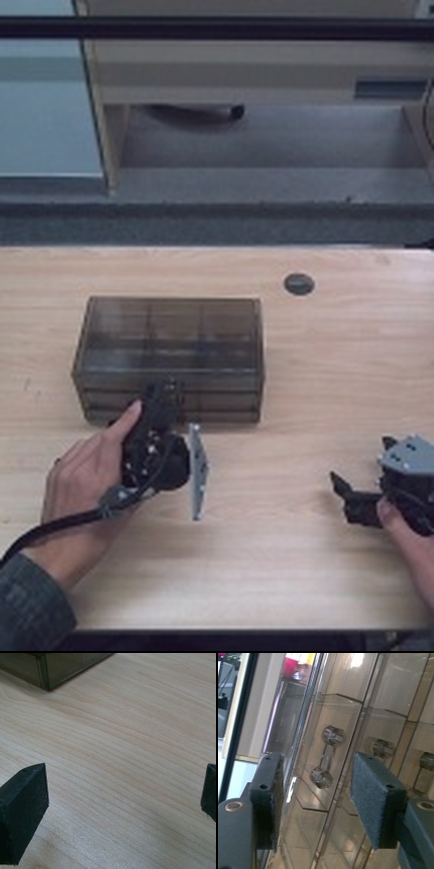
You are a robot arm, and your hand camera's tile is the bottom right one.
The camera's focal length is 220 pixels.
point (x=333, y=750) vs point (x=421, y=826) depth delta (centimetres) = 6.7
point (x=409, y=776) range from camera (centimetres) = 15.3
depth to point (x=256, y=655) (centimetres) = 96.8
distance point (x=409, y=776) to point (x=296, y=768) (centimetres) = 7.7
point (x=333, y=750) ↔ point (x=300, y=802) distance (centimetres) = 3.8
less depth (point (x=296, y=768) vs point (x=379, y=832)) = point (x=379, y=832)
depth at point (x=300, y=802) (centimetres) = 13.4
